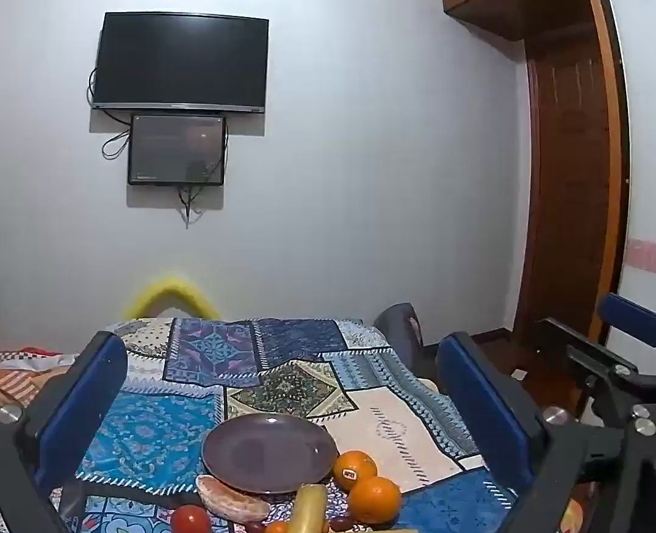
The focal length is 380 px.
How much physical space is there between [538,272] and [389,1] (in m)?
1.83

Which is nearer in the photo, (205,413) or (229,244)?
(205,413)

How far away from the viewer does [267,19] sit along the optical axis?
1.42m

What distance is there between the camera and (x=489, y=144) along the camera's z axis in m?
2.04

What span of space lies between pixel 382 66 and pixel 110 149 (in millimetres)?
1351

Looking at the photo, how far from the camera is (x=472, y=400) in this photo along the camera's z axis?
0.10 meters

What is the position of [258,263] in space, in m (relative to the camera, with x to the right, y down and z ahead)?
(-0.308, -0.014, 1.649)

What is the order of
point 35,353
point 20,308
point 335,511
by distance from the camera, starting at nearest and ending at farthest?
point 335,511 < point 35,353 < point 20,308

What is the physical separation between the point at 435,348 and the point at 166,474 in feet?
6.42

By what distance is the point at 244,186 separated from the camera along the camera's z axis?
5.095 ft

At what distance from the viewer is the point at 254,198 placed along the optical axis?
158.2 centimetres

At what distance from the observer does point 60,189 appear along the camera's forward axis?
1.25 metres

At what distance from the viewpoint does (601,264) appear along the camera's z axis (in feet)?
5.52

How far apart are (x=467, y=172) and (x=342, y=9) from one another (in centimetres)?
112.5

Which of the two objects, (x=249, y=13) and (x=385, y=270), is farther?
(x=385, y=270)

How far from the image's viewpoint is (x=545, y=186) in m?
2.03

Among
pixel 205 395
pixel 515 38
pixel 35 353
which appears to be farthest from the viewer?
pixel 515 38

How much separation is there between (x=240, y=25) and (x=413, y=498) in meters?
1.68

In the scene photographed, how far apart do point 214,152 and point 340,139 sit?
1.958ft

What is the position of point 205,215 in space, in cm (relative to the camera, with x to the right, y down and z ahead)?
(-51.7, -21.2, 151.5)

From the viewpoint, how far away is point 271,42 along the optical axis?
4.772 ft

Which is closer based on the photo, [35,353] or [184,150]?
[35,353]

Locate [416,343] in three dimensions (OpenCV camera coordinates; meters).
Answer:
(0.436, 0.381, 1.782)
